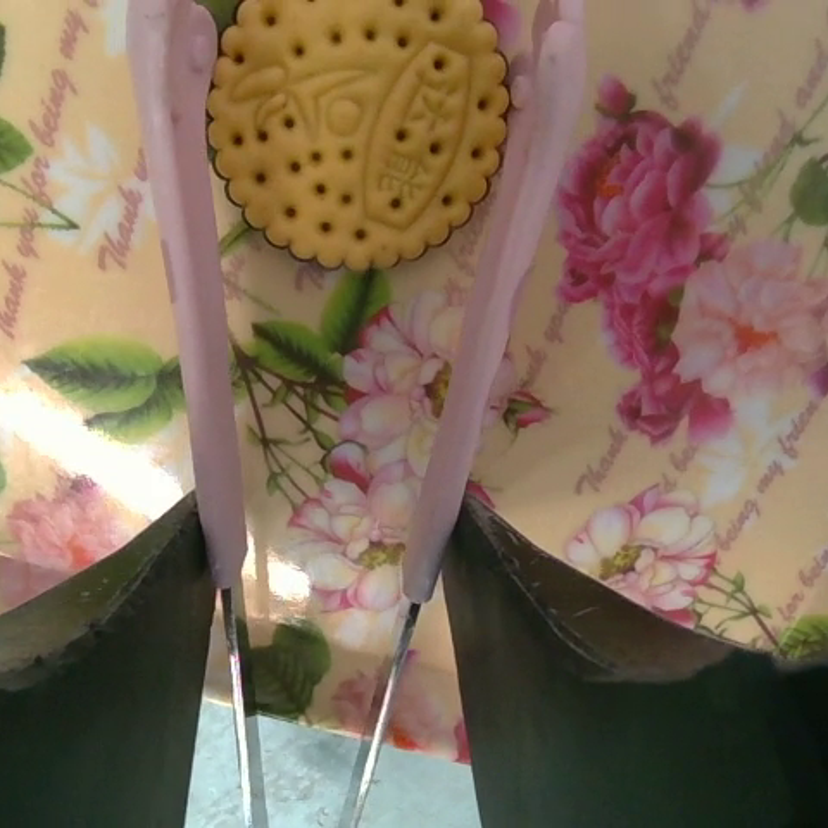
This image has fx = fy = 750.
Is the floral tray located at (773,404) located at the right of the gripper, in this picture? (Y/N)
Y
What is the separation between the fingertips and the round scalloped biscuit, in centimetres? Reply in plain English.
The gap from the gripper tips to the round scalloped biscuit is around 7.5cm.
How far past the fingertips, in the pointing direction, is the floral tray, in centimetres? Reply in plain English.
The forward offset of the floral tray from the gripper's fingertips along the gripper's axis is 1.3cm.
